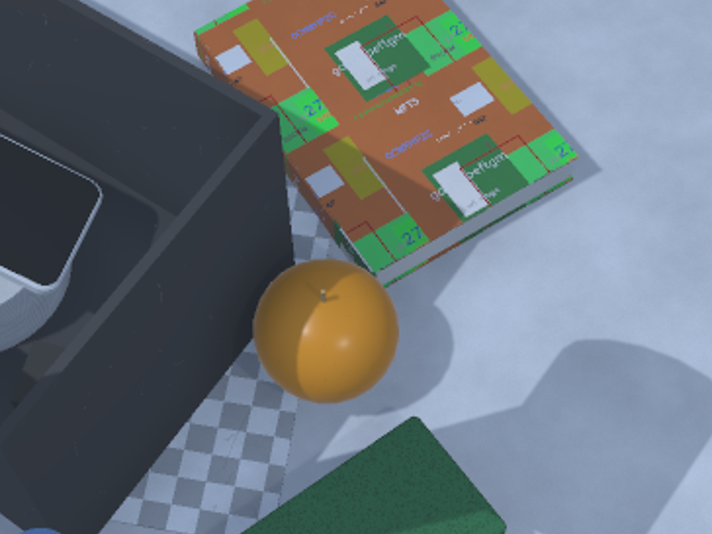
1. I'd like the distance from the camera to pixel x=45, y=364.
775 millimetres
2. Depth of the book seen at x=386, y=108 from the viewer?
874 millimetres
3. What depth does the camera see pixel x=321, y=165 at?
857 millimetres
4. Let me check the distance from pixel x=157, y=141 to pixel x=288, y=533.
215 millimetres
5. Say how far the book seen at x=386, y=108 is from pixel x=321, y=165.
53 millimetres
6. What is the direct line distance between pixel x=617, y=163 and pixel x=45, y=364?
346 millimetres
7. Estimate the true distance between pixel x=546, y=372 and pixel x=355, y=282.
123 millimetres
